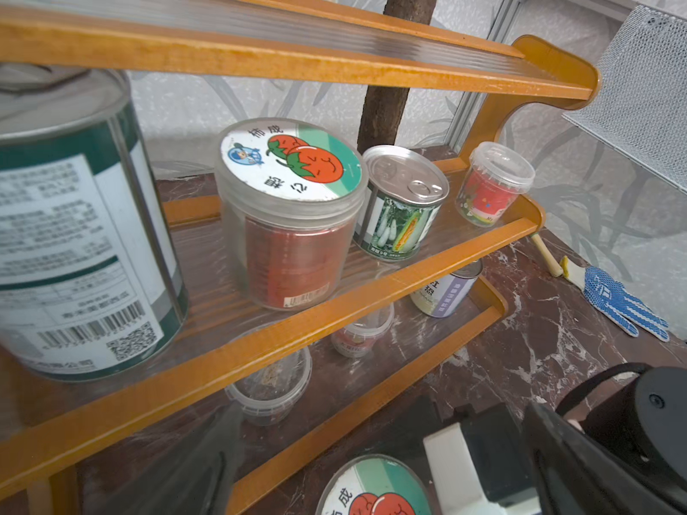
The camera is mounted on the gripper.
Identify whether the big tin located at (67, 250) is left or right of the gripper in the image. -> left
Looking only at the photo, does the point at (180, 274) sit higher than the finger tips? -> yes
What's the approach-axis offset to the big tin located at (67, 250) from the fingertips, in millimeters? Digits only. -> 24
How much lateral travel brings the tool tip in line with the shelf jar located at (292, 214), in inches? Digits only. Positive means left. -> 1.7
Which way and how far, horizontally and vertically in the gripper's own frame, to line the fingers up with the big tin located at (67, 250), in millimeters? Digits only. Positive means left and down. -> [103, -46]
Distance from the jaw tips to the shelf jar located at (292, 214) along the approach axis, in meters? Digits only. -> 0.071
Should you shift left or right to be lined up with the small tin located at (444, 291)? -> right
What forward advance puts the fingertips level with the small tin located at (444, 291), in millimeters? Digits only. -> 250
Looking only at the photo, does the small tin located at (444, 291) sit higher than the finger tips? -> yes
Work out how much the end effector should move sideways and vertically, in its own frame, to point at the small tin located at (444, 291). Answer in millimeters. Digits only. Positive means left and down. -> [-84, 118]
